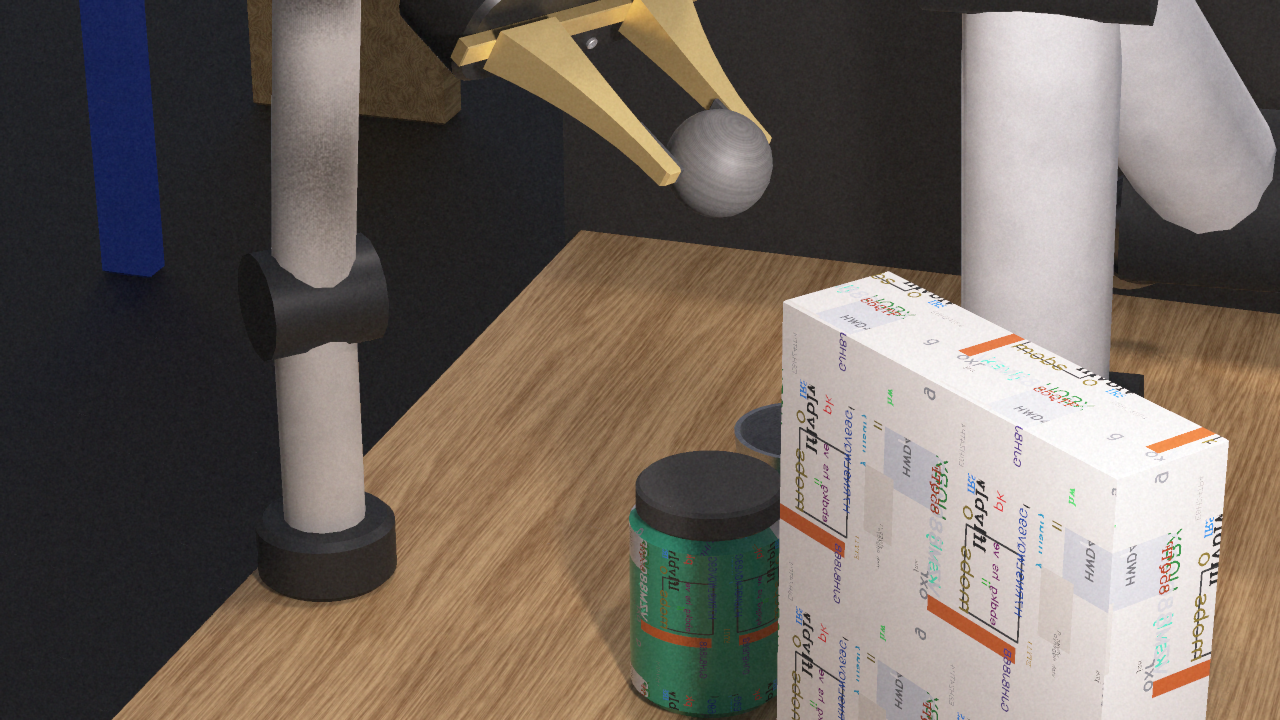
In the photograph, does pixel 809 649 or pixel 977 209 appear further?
pixel 977 209

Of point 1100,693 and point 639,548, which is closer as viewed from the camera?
point 1100,693

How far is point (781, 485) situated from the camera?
123.7cm

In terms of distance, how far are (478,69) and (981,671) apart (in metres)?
0.302

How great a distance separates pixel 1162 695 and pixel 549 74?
1.066 feet

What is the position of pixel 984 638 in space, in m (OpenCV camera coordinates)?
(0.133, 0.107, 1.144)

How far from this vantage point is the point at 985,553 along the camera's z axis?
3.709 feet

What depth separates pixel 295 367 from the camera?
60.34 inches

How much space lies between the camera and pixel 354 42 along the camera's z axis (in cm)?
144.9

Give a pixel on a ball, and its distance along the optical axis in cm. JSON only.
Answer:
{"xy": [720, 163], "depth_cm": 107.1}

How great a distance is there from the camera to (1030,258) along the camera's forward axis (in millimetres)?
1399

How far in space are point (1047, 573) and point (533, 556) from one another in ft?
1.835

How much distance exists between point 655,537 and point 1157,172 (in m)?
0.304

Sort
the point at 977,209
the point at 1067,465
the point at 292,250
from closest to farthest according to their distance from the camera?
the point at 1067,465
the point at 977,209
the point at 292,250

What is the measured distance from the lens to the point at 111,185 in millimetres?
3541

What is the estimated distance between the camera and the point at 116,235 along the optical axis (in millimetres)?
3567

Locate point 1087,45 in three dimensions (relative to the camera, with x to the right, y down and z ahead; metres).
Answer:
(0.200, -0.140, 1.328)

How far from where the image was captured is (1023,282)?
1.409m
